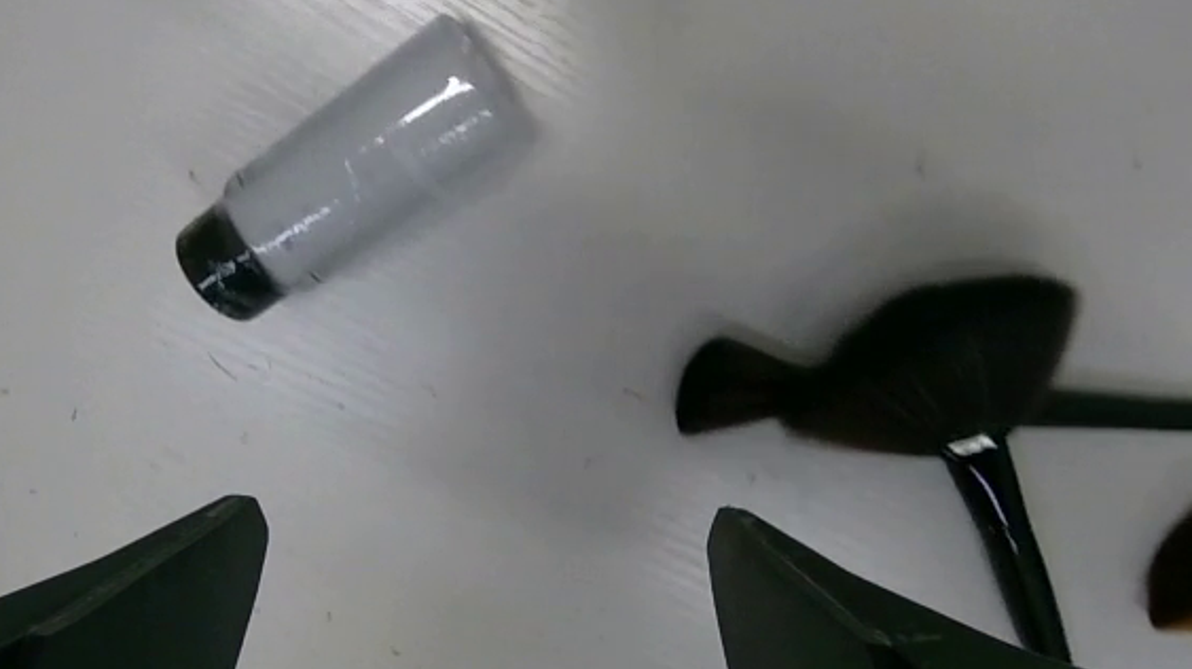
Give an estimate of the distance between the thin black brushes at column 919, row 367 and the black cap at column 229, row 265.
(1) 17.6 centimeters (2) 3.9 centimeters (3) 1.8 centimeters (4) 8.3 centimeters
1
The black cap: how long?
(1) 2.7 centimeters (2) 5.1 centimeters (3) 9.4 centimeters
1
